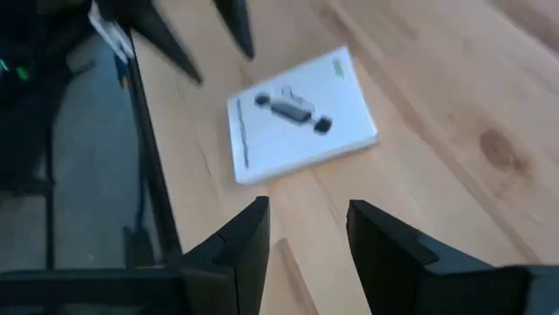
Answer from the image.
Up-down offset from the TCP line to the white box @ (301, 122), per the wrist camera in meters? Answer: 0.003 up
Looking down the gripper's axis, how far ahead of the tips is the white box in meters? Number only. Answer: 0.127
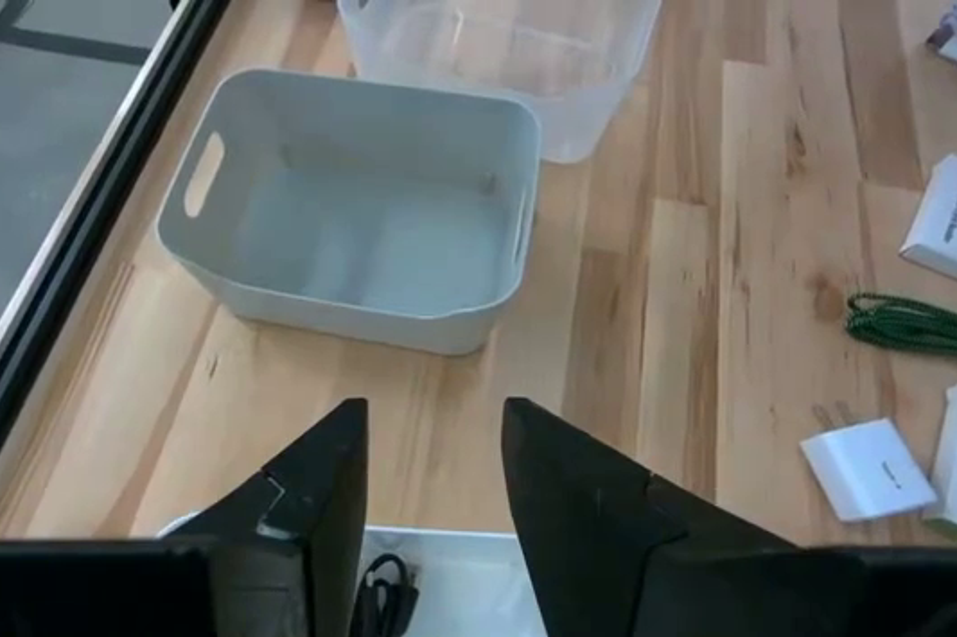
Looking down the gripper's axis, how far ahead of the tips is the white handled bin @ (351, 235) in meters? Number only. Answer: 0.289
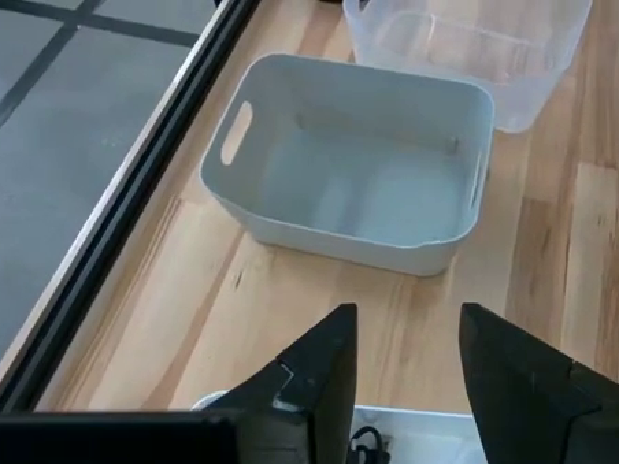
Looking down the gripper's axis, how far ahead of the tips is the white handled bin @ (348, 184) in meters? Number only. Answer: 0.289
